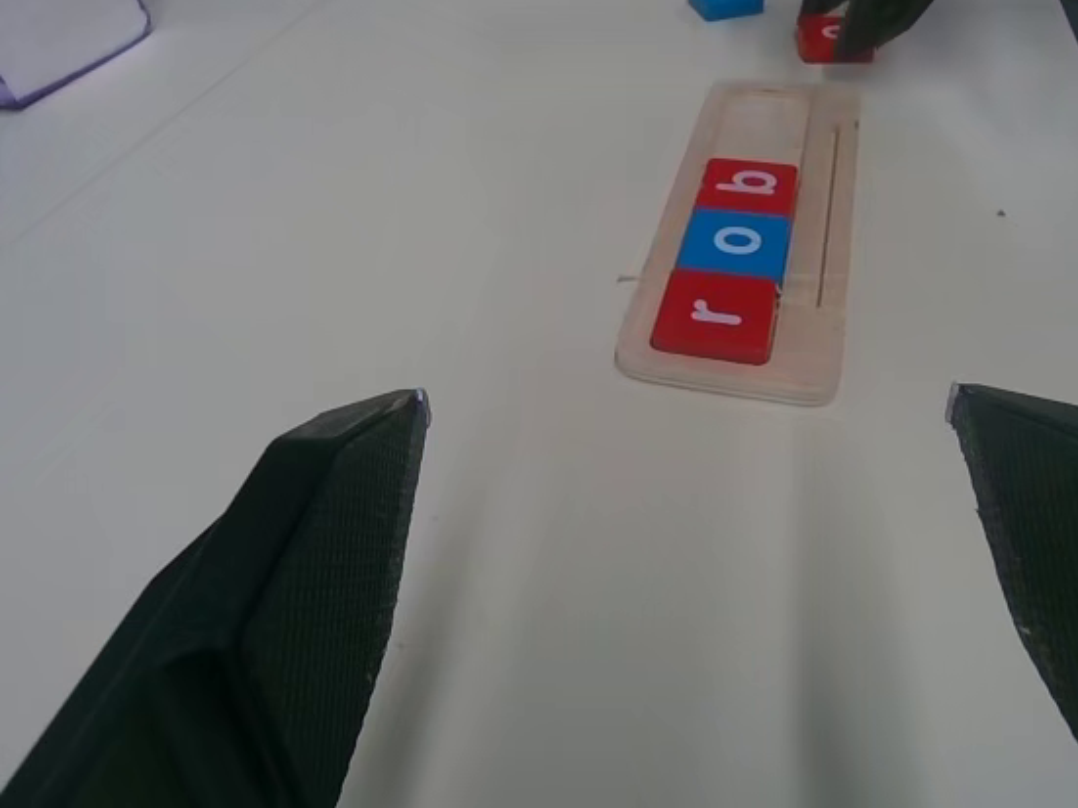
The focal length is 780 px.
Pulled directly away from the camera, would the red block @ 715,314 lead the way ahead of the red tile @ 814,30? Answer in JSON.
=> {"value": "no"}
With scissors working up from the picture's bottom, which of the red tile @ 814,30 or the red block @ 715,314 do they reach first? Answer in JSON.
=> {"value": "the red block"}
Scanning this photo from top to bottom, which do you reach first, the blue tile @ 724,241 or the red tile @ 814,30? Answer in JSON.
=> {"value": "the red tile"}
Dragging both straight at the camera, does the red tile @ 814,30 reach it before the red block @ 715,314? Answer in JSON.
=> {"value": "no"}
